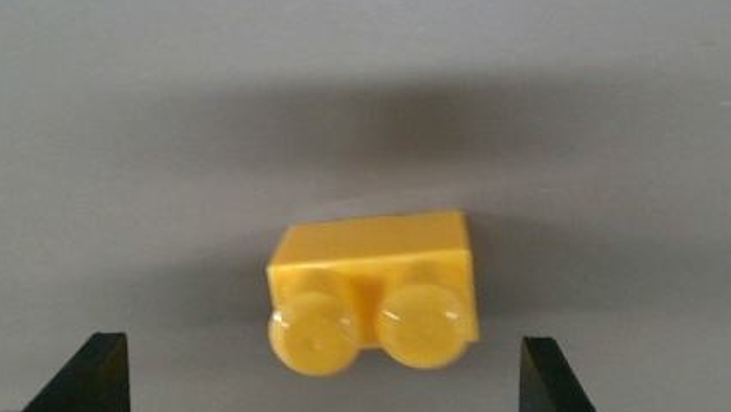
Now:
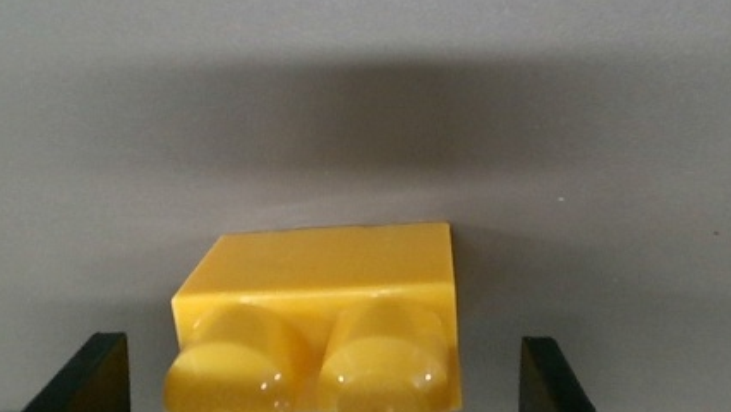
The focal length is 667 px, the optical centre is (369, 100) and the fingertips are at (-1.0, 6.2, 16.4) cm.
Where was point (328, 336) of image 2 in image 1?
[380, 290]
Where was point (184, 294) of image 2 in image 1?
[274, 264]
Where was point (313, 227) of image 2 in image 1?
[361, 217]
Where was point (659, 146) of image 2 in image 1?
[626, 145]
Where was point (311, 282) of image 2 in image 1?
[364, 253]
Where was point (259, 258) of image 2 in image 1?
[325, 239]
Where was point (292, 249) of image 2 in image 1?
[348, 232]
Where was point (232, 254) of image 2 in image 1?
[304, 237]
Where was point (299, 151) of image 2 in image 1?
[347, 159]
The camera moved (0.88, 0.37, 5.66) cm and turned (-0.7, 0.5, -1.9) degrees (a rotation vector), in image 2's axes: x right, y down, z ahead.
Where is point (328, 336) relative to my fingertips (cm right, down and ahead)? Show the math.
Match in image 1: (380, 290)
Lens distortion: small
Corrected for the turn = (380, 290) rotated by (0.7, -0.5, 1.9) degrees = (368, 281)
Shift in y = 281 - 336 = -55 px
Pixels from centre = 281 - 100 = 181 px
Depth = (focal length × move down - pixels from centre × move ahead) / shift = (667 × 0.37 - 181 × 5.66) / (-55) = (246.79 - 1024.46) / (-55) = -777.67 / (-55) = 14.1 cm
Right of the camera = (x - centre x) × depth / focal length = (328 - 369) × 14.1 / 667 = -0.9 cm
Down from the camera = (y - centre y) × depth / focal length = (336 - 100) × 14.1 / 667 = 5.0 cm
From the fingertips = (right, down, depth) - fingertips = (-0.9, 5.0, 14.1) - (-1.0, 6.2, 16.4) = (0.1, -1.2, -2.3) cm
Between the fingers? maybe
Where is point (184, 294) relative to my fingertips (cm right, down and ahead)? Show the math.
Match in image 1: (274, 264)
Lens distortion: small
Corrected for the turn = (274, 264) rotated by (0.7, -0.5, 1.9) degrees = (263, 252)
Shift in x = 263 - 184 = 79 px
Pixels from centre = 263 - 369 = -106 px
Depth = (focal length × move right - pixels from centre × move ahead) / shift = (667 × 0.88 - (-106) × 5.66) / 79 = (586.96 - (-599.96)) / 79 = 1186.92 / 79 = 15.0 cm
Right of the camera = (x - centre x) × depth / focal length = (184 - 369) × 15.0 / 667 = -4.2 cm
Down from the camera = (y - centre y) × depth / focal length = (294 - 100) × 15.0 / 667 = 4.4 cm
From the fingertips = (right, down, depth) - fingertips = (-4.2, 4.4, 15.0) - (-1.0, 6.2, 16.4) = (-3.2, -1.8, -1.4) cm
Between the fingers? no
